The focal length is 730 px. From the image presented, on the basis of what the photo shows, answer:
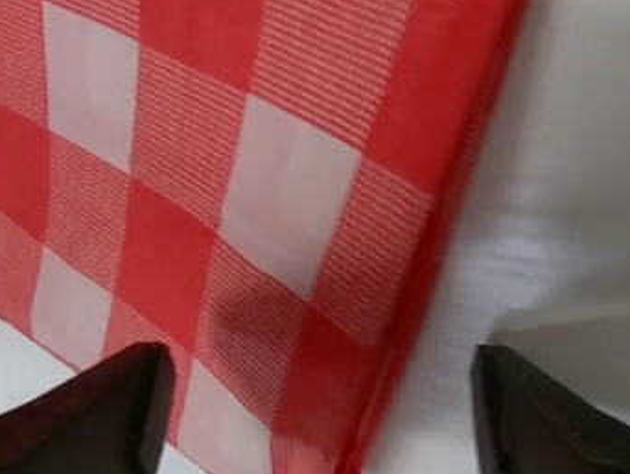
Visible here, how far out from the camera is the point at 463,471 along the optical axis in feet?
0.539

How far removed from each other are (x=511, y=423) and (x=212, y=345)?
7.5cm

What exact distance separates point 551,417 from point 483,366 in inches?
1.54

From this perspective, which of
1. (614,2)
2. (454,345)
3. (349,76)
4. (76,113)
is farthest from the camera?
(76,113)

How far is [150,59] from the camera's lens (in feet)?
0.494

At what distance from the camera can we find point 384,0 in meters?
0.118

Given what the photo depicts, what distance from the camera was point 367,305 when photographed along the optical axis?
0.145m

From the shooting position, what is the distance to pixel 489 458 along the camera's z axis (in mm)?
137

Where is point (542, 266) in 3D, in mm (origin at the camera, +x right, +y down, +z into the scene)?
(41, 5, 129)

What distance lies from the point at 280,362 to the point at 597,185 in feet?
0.262

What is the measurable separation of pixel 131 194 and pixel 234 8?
5.6 cm

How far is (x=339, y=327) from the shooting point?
151 millimetres

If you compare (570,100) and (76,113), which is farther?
(76,113)

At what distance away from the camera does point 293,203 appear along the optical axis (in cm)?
14.4

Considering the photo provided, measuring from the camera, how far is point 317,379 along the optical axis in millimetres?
160

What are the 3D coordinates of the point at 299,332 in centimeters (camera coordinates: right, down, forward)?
(-0.3, 2.1, 15.7)

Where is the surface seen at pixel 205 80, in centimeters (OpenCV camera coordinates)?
(-2.1, -3.1, 14.5)

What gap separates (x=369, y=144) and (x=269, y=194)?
0.027 meters

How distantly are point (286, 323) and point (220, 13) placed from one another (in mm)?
65

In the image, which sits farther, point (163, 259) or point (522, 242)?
point (163, 259)

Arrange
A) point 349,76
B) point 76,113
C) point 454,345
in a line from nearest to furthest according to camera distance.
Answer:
1. point 349,76
2. point 454,345
3. point 76,113

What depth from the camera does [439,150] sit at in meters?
0.123

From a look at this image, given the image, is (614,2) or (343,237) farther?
(343,237)
